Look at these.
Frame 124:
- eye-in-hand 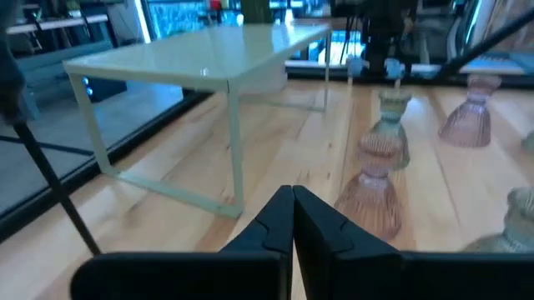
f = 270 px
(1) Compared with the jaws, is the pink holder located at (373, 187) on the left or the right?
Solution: right
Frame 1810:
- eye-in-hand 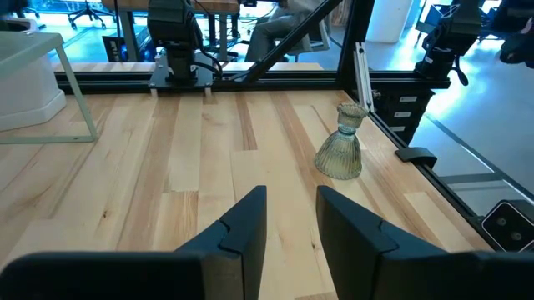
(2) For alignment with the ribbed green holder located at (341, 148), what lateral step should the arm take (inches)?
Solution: 3.5 to the right
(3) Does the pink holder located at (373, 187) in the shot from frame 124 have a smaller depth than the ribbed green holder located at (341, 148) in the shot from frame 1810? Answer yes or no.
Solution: yes
